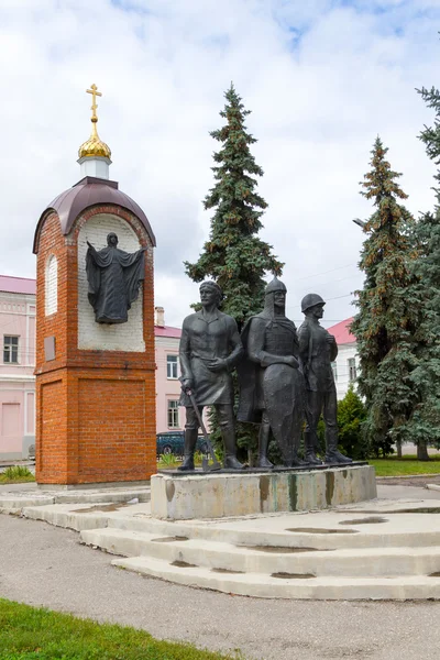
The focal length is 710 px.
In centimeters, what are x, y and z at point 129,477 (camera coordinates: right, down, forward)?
(-172, 280, 1345)

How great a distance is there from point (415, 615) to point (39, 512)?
22.2 feet

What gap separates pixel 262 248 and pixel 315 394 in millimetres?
9526

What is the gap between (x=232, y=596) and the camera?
217 inches

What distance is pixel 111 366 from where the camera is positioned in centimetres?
1358

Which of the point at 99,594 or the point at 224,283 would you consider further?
the point at 224,283

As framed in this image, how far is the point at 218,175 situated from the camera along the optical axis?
1898cm

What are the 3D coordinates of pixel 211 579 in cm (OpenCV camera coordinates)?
(-7, 201, 575)

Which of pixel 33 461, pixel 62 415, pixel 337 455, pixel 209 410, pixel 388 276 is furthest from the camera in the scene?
pixel 33 461

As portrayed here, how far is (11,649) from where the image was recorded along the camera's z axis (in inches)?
157

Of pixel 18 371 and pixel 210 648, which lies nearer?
pixel 210 648

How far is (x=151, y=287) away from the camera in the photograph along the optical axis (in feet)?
48.0

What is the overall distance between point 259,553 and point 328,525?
3.59 feet

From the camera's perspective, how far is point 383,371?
23.0 meters

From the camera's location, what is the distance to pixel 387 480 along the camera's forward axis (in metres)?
15.6

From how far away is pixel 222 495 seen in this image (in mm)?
7867

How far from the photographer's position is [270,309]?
903 cm

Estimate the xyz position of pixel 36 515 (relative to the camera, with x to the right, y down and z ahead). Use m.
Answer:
(-2.67, 2.70, 10.36)

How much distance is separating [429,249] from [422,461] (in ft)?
43.8

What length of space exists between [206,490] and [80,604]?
8.49ft

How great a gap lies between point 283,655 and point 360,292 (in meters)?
21.4

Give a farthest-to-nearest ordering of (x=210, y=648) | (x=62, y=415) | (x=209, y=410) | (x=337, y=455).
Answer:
(x=209, y=410) > (x=62, y=415) > (x=337, y=455) > (x=210, y=648)

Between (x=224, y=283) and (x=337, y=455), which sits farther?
(x=224, y=283)
